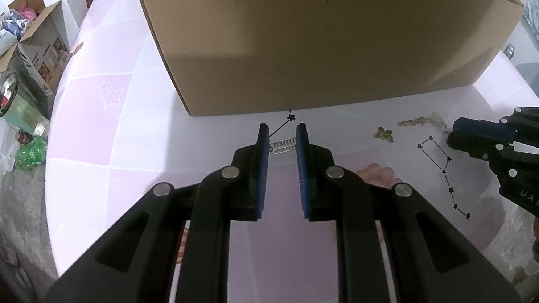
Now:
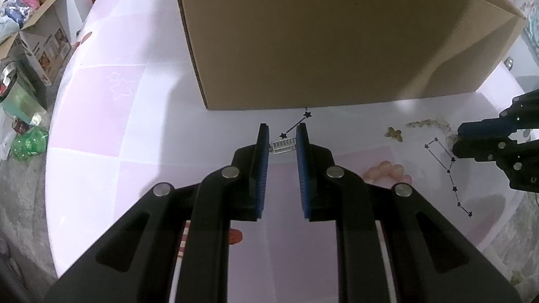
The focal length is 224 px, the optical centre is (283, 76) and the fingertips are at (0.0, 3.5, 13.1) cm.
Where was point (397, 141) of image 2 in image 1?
[388, 142]
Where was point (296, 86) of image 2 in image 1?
[275, 89]
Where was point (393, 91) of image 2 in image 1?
[383, 89]
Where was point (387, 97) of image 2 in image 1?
[377, 95]
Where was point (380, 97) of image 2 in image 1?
[369, 96]
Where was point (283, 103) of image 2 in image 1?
[266, 106]
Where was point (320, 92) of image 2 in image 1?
[304, 93]
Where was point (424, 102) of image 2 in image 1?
[418, 98]
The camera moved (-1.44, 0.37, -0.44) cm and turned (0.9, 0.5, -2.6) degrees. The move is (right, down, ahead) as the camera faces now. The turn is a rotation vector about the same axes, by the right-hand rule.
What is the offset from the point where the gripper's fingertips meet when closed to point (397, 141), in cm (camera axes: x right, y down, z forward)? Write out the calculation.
Match in image 1: (388, 142)
Lens distortion: too large to triangulate
Depth ≈ 15.2 cm
Right of the camera ≈ 8.8 cm
Down from the camera ≈ 5.0 cm
From the fingertips = (right, down, depth) − fingertips = (8.8, 5.0, 15.2) − (0.0, 3.5, 13.1) = (8.8, 1.5, 2.1) cm
If I closed now, would that point be between the fingertips? no
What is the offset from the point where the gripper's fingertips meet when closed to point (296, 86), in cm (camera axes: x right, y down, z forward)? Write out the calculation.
Match in image 1: (275, 89)
Lens distortion: small
With the camera's turn undone = (275, 89) rotated by (-0.9, -0.5, 2.6) degrees = (272, 92)
Disparity in x = 272 − 296 = -24 px
Pixels from centre = 272 − 283 = -11 px
Depth = (focal length × move right − pixels from centre × move ahead) / disparity = (224 × (-1.44) − (-11) × (-0.44)) / (-24) = (-322.56 − 4.84) / (-24) = -327.4 / (-24) = 13.6 cm
Right of the camera = (x − centre x) × depth / focal length = (296 − 283) × 13.6 / 224 = 0.8 cm
Down from the camera = (y − centre y) × depth / focal length = (86 − 76) × 13.6 / 224 = 0.6 cm
From the fingertips = (right, down, depth) − fingertips = (0.8, 0.6, 13.6) − (0.0, 3.5, 13.1) = (0.8, -2.9, 0.5) cm
If I closed now, would that point be between the fingertips? no
